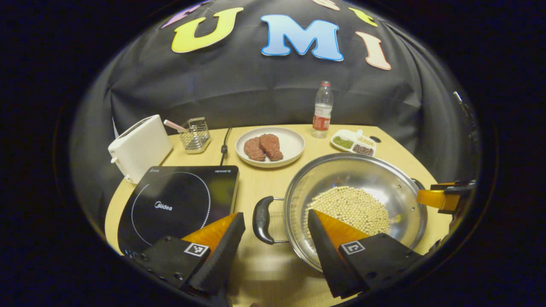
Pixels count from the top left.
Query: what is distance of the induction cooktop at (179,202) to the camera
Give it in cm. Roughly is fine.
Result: 18 cm
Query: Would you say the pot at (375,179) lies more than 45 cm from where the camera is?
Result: no
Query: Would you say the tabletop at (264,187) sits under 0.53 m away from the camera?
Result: yes
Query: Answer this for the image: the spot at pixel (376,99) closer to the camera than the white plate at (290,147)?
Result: no
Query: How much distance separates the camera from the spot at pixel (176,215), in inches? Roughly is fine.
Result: 6 in
